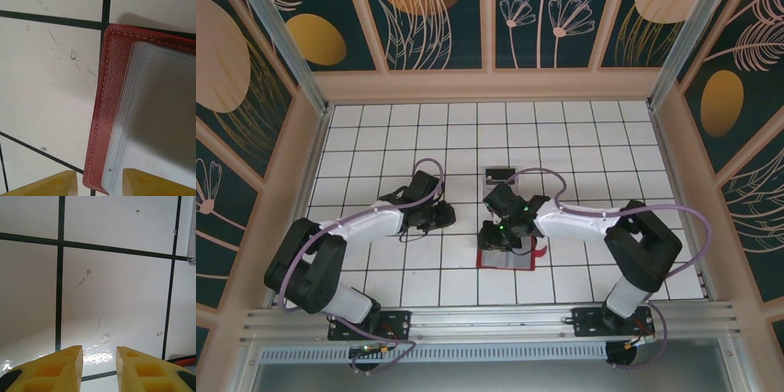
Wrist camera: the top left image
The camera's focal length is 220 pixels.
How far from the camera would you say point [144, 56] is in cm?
Around 9.2 cm
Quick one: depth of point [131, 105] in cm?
Around 10.3 cm
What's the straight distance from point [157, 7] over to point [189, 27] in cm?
Around 1.5 cm
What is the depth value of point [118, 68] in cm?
Around 10.2 cm
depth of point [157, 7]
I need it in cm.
Around 9.2 cm
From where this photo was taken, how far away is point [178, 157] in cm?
Around 9.9 cm
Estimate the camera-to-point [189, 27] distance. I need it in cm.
Around 8.9 cm
